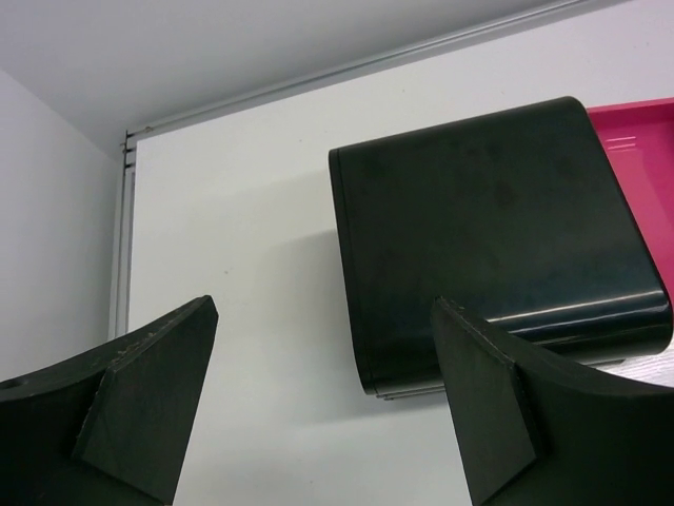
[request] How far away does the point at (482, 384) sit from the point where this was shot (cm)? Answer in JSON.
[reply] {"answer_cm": 10.0}
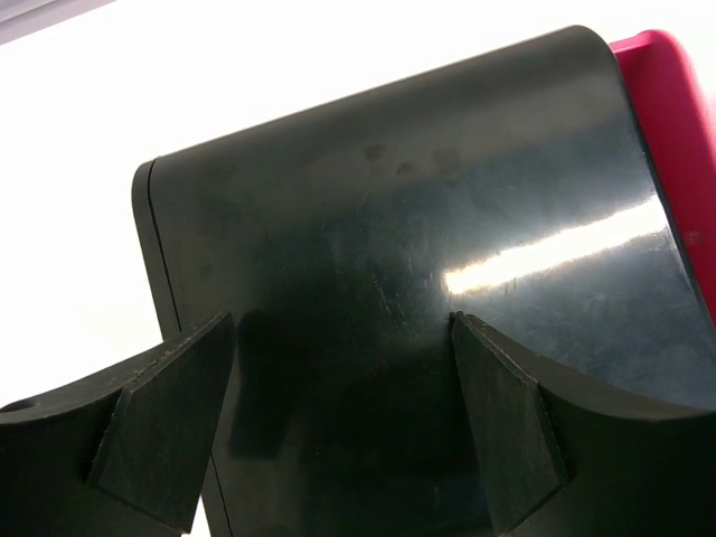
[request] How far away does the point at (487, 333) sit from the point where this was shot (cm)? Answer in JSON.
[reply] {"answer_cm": 12.3}
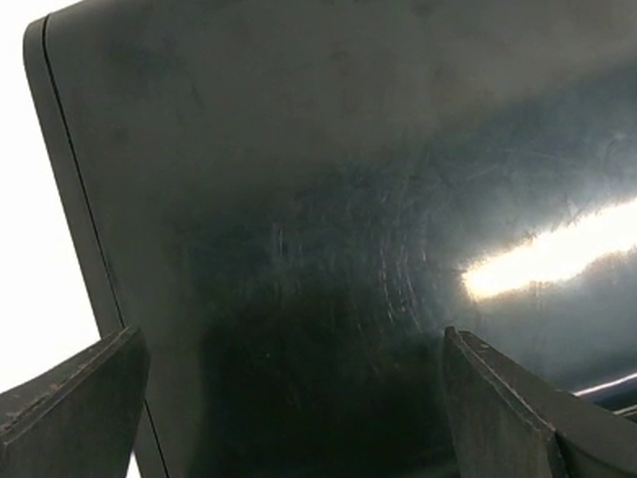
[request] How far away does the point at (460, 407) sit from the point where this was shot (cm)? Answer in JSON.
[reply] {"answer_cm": 13.4}
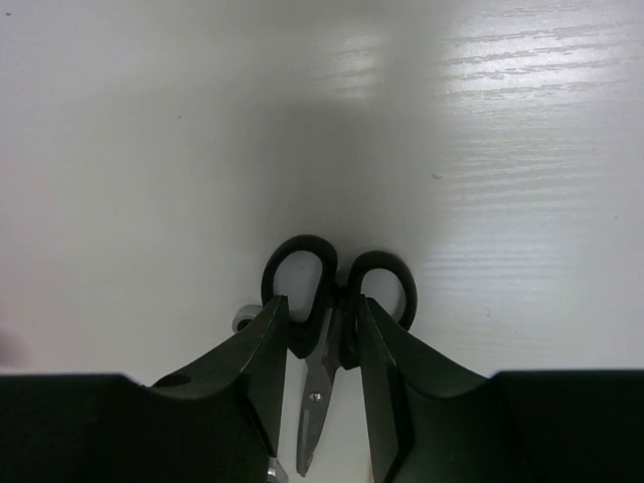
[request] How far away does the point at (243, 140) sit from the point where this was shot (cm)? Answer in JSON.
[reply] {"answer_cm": 14.5}
